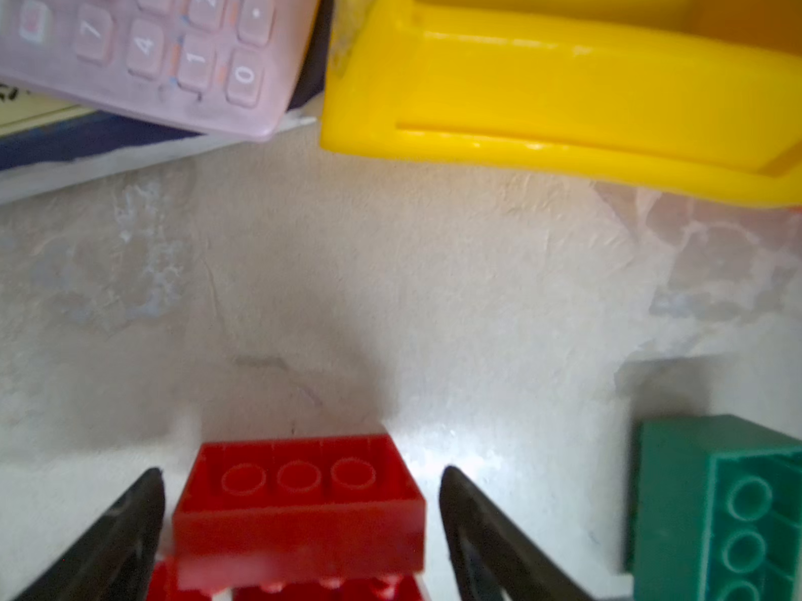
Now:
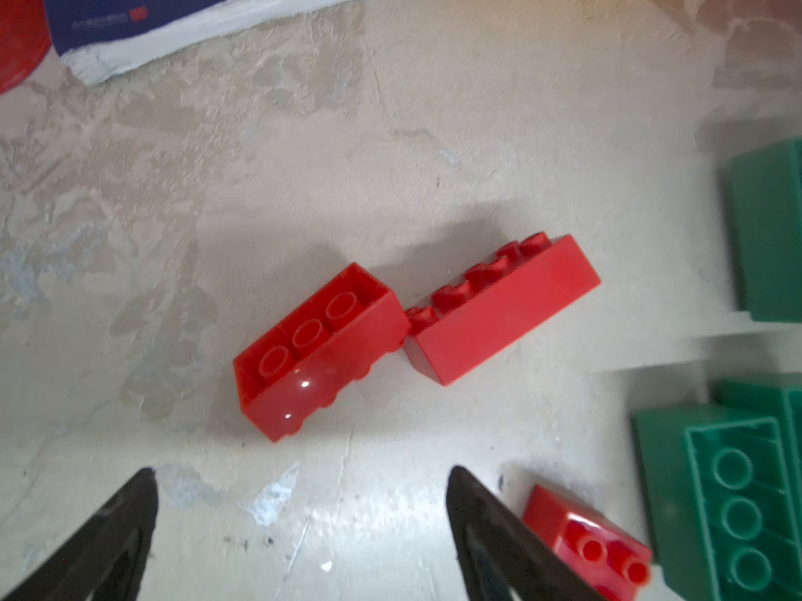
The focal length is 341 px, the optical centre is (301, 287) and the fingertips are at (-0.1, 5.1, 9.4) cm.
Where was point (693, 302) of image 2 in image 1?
[578, 565]
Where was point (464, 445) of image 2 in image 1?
out of view
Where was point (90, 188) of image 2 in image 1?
out of view
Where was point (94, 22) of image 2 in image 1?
out of view
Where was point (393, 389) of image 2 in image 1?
out of view
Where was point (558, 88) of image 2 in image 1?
[459, 308]
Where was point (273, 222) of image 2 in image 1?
[72, 476]
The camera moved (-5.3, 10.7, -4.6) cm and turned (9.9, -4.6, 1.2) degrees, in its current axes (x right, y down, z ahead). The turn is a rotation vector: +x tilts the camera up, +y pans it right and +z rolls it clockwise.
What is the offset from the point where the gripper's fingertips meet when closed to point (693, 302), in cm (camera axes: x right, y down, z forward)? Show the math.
In image 1: (578, 565)
Lens distortion: small
Without the rotation = (578, 565) rotated by (-9.9, 4.6, -1.2) degrees = (697, 704)
Disparity in y = 704 - 302 = 402 px
Pixels from centre = 704 - 287 = 417 px
Depth = (focal length × move down - pixels from centre × move ahead) / disparity = (341 × 10.7 - 417 × (-4.6)) / 402 = (3648.7 - (-1918.2)) / 402 = 5566.9 / 402 = 13.8 cm
Right of the camera = (x - centre x) × depth / focal length = (693 - 301) × 13.8 / 341 = 15.9 cm
Down from the camera = (y - centre y) × depth / focal length = (302 - 287) × 13.8 / 341 = 0.6 cm
From the fingertips = (right, down, depth) - fingertips = (15.9, 0.6, 13.8) - (-0.1, 5.1, 9.4) = (16.0, -4.5, 4.4) cm
Between the fingers? no
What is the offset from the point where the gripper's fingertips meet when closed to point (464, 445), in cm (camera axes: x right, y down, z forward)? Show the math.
In image 1: out of view, so can't triangulate
Depth ≈ 14.4 cm
Right of the camera ≈ 6.9 cm
Down from the camera ≈ 6.3 cm
From the fingertips = (right, down, depth) - fingertips = (6.9, 6.3, 14.4) - (-0.1, 5.1, 9.4) = (7.0, 1.2, 5.0) cm
Between the fingers? no
